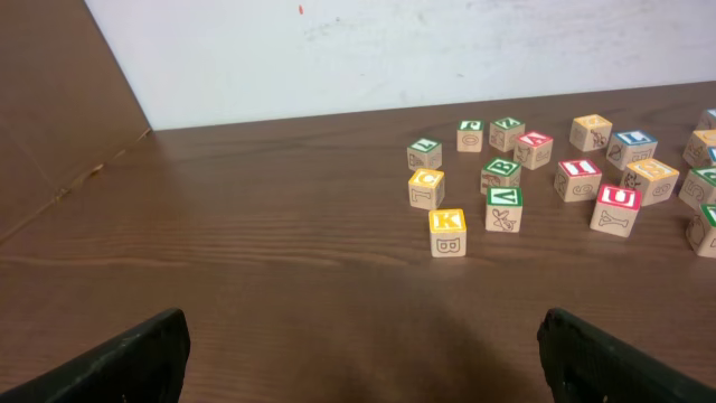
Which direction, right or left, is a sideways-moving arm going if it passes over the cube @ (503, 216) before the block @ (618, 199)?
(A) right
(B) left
A
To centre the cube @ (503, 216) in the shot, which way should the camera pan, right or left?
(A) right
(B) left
A
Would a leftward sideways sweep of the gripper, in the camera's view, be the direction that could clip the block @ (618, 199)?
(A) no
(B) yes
A
